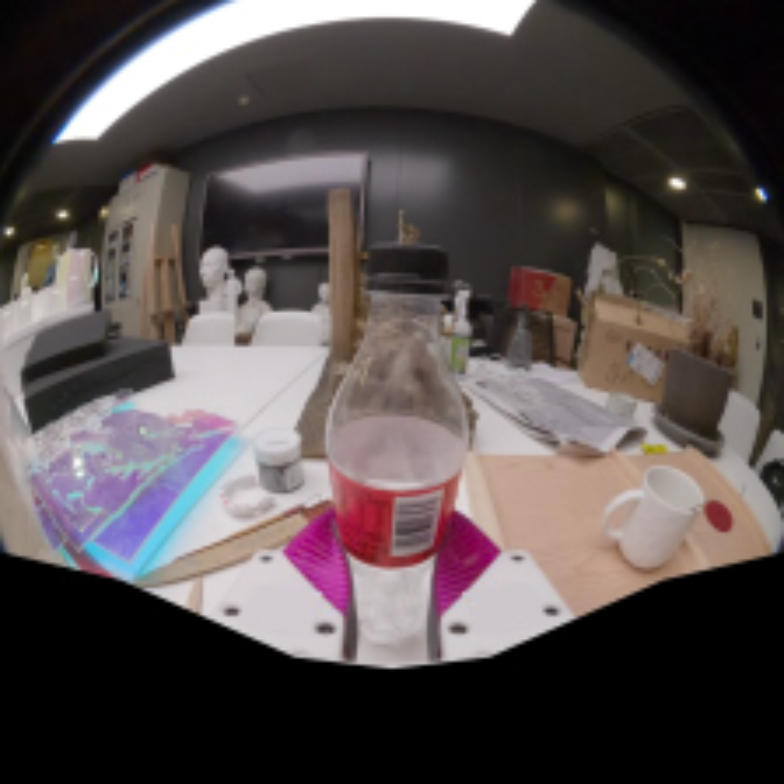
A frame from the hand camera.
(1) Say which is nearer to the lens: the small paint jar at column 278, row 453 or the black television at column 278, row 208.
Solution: small paint jar
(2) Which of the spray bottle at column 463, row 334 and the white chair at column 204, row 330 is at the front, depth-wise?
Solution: spray bottle
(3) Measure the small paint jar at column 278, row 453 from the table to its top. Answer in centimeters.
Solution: 5.8
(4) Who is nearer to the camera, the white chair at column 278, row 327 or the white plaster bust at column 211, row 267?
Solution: white chair
